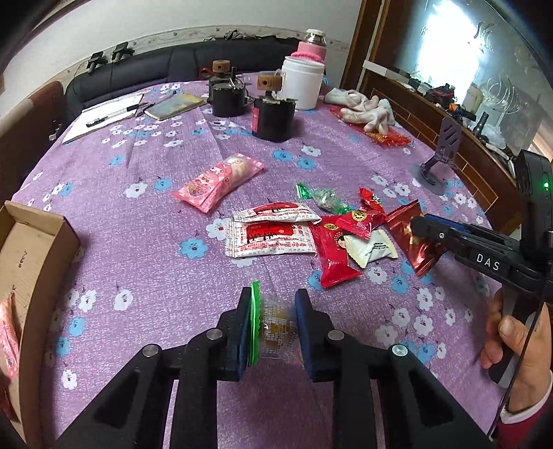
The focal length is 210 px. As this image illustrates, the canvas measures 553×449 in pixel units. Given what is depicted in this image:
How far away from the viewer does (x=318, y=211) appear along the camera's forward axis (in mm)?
209

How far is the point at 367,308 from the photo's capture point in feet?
0.51

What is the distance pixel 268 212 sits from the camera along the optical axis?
0.18 m

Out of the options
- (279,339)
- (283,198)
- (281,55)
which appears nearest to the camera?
(279,339)

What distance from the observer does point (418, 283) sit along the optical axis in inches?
6.90

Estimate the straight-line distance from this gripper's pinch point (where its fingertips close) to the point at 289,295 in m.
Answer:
0.03

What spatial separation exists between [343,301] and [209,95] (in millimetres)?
406

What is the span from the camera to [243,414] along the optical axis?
0.328ft

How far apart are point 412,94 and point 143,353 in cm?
125.9

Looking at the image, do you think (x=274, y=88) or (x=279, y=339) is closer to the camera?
(x=279, y=339)

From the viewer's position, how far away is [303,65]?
293 millimetres

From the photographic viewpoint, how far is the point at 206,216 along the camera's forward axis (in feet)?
0.62

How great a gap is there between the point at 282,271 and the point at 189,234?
0.280ft

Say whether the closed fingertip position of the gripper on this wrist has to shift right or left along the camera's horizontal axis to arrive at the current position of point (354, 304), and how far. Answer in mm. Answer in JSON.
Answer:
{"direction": "right", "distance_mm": 66}

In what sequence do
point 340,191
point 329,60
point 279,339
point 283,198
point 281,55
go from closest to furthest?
point 279,339
point 283,198
point 340,191
point 281,55
point 329,60

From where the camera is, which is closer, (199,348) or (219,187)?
(199,348)

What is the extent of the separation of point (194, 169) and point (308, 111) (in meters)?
0.29

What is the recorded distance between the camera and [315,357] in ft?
0.23

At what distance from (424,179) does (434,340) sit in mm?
283

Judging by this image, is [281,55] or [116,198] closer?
[116,198]

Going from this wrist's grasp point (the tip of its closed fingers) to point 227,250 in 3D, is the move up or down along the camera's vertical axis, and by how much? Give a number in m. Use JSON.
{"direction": "up", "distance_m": 0.025}

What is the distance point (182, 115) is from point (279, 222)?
0.30 m

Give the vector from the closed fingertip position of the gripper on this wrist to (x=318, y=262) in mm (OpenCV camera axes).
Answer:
(38, -14, 46)

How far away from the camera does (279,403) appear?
0.11 m

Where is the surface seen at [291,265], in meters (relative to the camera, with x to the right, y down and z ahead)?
(0.015, 0.022, 0.170)

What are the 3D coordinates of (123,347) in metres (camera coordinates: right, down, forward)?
(-0.108, 0.079, 0.110)

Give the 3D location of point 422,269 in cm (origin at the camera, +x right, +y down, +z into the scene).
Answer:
(15.4, 3.2, 17.7)
